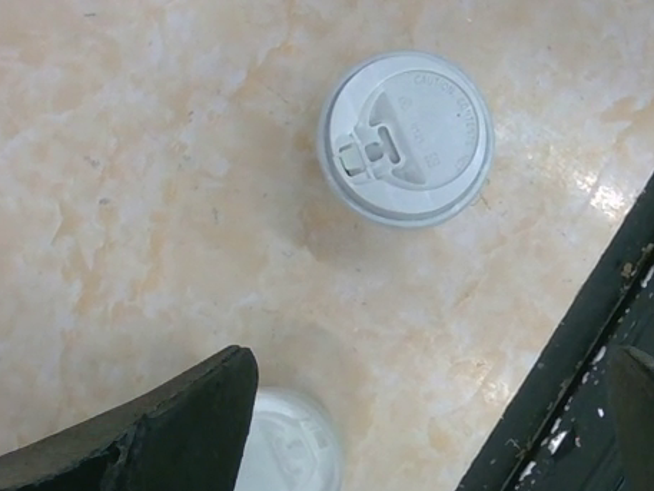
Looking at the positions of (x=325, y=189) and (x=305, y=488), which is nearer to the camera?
(x=305, y=488)

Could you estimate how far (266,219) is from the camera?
0.413m

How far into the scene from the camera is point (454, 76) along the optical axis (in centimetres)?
30.6

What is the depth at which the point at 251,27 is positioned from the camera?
41.6 centimetres

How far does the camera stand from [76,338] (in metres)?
0.419

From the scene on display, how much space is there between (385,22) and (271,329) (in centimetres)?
21.4

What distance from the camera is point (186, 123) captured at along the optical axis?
0.417 meters

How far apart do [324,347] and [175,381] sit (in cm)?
29.1

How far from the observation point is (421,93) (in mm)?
306

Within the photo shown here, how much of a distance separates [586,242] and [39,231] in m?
0.353

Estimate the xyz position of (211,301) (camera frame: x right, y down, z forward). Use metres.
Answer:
(-0.072, 0.036, 0.414)

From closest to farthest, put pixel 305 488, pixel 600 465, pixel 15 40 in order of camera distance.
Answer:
pixel 305 488, pixel 600 465, pixel 15 40

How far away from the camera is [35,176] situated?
423mm

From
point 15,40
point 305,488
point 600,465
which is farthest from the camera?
point 15,40

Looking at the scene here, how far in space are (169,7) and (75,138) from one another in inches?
3.99

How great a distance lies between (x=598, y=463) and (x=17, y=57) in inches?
18.07

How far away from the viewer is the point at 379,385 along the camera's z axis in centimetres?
40.5

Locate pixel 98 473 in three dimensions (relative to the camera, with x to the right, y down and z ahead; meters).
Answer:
(-0.029, 0.030, 0.084)

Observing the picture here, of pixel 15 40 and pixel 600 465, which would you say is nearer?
pixel 600 465

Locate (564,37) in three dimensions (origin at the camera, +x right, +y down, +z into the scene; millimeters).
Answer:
(159, -140, 403)

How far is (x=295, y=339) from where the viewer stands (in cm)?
41.0

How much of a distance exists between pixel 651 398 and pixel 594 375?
31.5 cm
